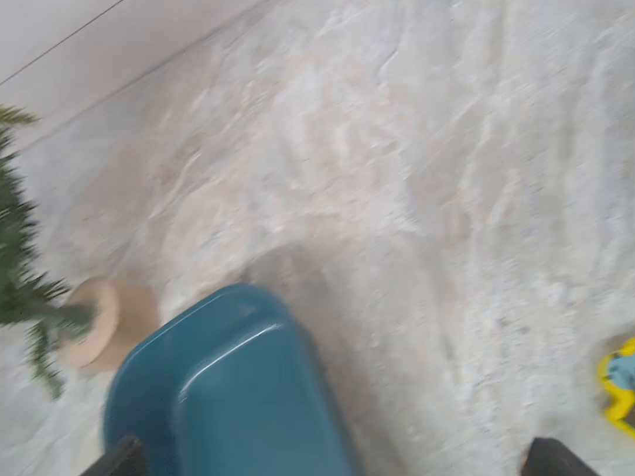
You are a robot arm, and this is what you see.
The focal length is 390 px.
How far forward, along the gripper's axis, is the teal tray @ 245,406 from the tips of the jaws?
A. 14 inches B. 6 inches C. 3 inches D. 29 inches

B. 6 inches

What side-to-side motion aligns the claw with the teal tray @ 245,406?
A. right by 3 inches B. left by 3 inches

B. left by 3 inches

